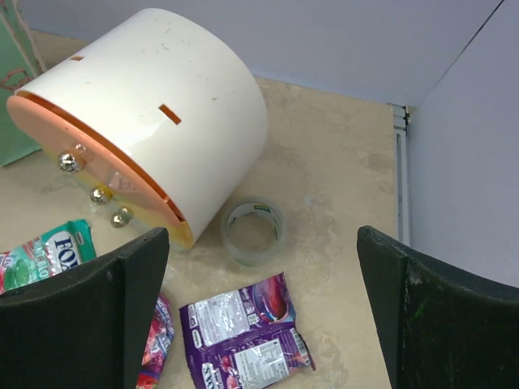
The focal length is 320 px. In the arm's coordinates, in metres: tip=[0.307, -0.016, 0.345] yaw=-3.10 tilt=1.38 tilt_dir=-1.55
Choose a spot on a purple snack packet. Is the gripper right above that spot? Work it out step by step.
Purple snack packet: pixel (244, 342)
Spot straight below the gripper: (242, 317)
Error right in the picture ≈ 0.003 m
Error up in the picture ≈ -0.030 m
Picture right, in the arm's axes = (cos(yaw), sin(yaw)) = (cos(-3.10), sin(-3.10)) = (-0.999, -0.042)
Picture up, in the arm's axes = (-sin(yaw), cos(yaw)) = (0.042, -0.999)
Move = error right · picture right + error up · picture up = 0.003 · (-0.999, -0.042) + (-0.030) · (0.042, -0.999) = (-0.004, 0.030) m
Goal = tip + move = (0.307, -0.016) + (-0.004, 0.030) = (0.303, 0.014) m
Distance to move = √((-0.004)² + 0.030²) = 0.030 m
Lined up (within 0.02 m)? 0.030 ≥ 0.02, so no
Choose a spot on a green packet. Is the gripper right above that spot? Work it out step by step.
Green packet: pixel (63, 247)
Spot straight below the gripper: (242, 317)
Error right in the picture ≈ -0.248 m
Error up in the picture ≈ 0.087 m
Picture right, in the arm's axes = (cos(yaw), sin(yaw)) = (cos(-3.10), sin(-3.10)) = (-0.999, -0.042)
Picture up, in the arm's axes = (-sin(yaw), cos(yaw)) = (0.042, -0.999)
Move = error right · picture right + error up · picture up = -0.248 · (-0.999, -0.042) + 0.087 · (0.042, -0.999) = (0.251, -0.076) m
Goal = tip + move = (0.307, -0.016) + (0.251, -0.076) = (0.558, -0.092) m
Distance to move = √(0.251² + (-0.076)²) = 0.262 m
Lined up (within 0.02 m)? 0.262 ≥ 0.02, so no
